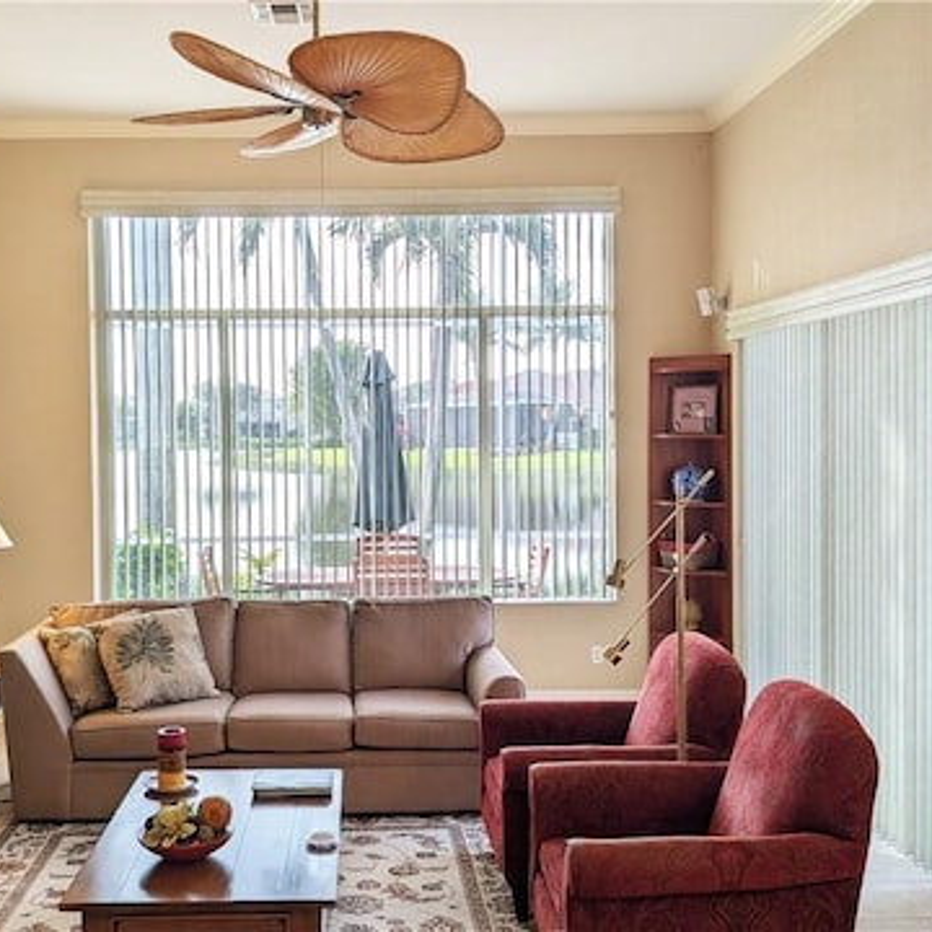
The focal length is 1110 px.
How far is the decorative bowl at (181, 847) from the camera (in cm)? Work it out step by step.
Opposite edges: (140, 843), (232, 835)
True size ≈ 25.7 cm
Apparent size = √((232 − 140)² + (843 − 835)²) = 92 px
Distance = focal length × true size ÷ apparent size = 1110 × 25.7 ÷ 92 = 310.1 cm
